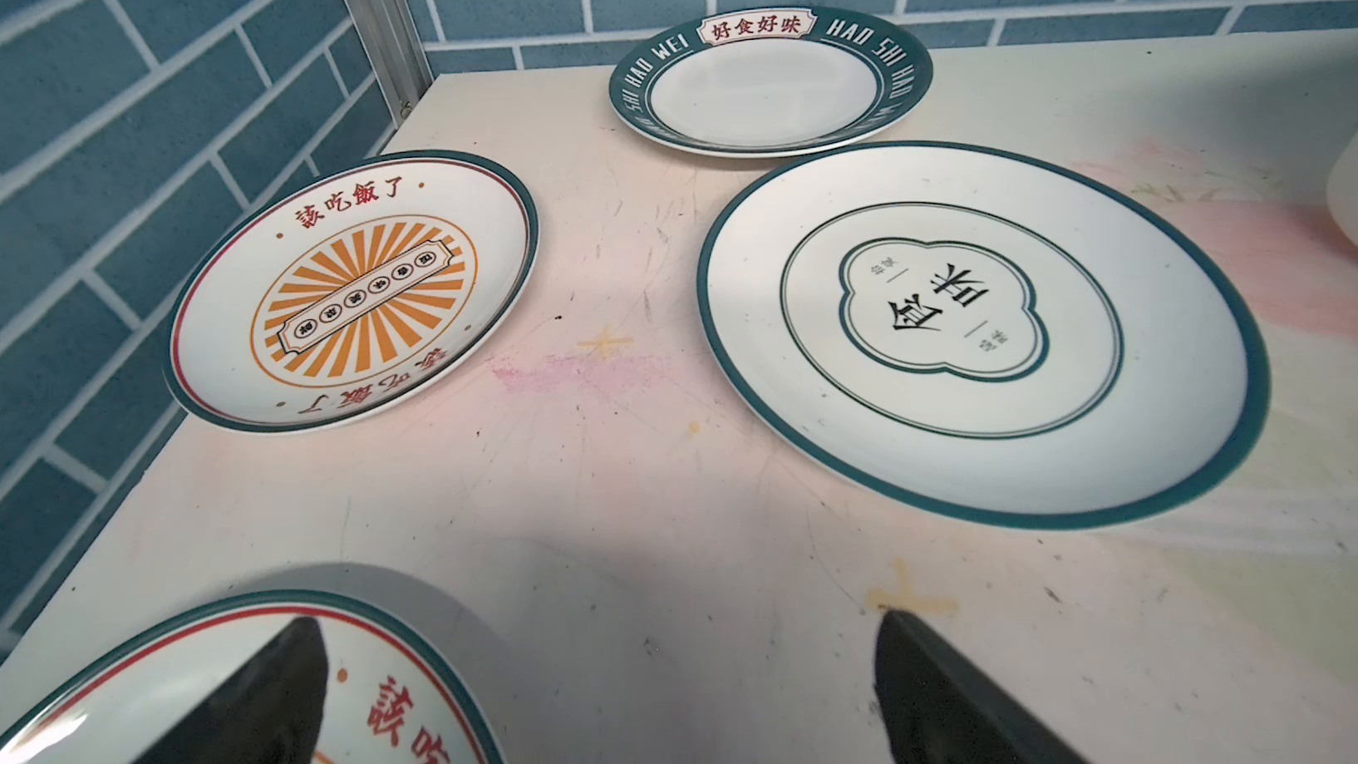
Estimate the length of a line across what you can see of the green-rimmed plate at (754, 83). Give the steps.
Actual size ≈ 18.3 cm
Opposite edges: (609, 91), (932, 73)
Size in the image = √((932 − 609)² + (91 − 73)²) = 324 px
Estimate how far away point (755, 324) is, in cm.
23.5
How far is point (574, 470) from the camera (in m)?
0.206
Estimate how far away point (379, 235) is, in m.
0.306
